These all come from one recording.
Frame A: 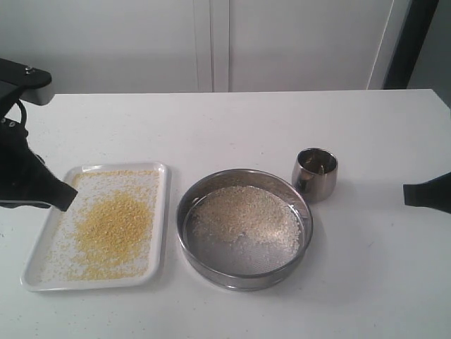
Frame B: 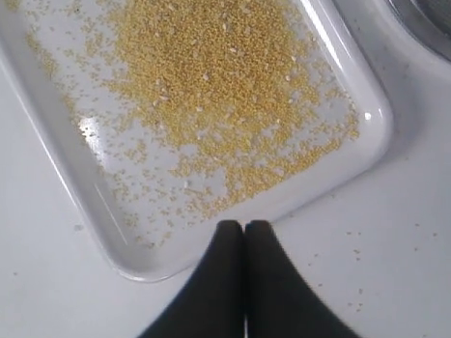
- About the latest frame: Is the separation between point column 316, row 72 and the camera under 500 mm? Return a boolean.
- True
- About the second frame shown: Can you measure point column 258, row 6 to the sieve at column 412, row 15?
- Around 91 mm.
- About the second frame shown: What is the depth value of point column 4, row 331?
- Estimated at 304 mm.
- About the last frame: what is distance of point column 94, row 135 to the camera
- It's 300 mm away.
